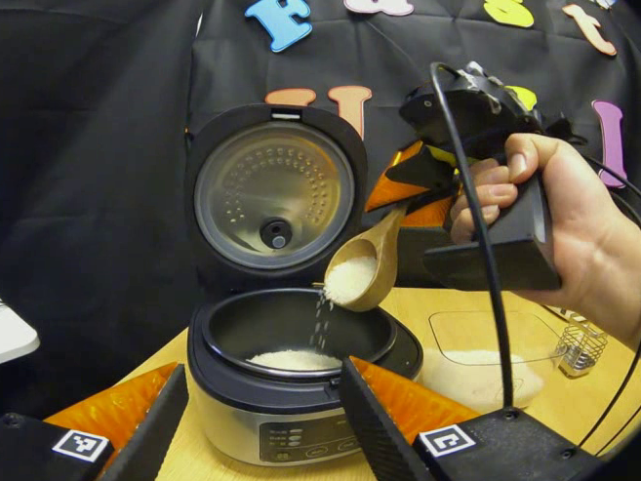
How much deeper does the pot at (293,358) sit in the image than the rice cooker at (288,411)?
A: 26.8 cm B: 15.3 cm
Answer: B
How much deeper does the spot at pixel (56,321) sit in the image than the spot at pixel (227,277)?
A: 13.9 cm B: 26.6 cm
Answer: B
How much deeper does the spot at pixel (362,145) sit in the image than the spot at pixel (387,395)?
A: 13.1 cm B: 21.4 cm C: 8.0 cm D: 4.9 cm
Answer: B
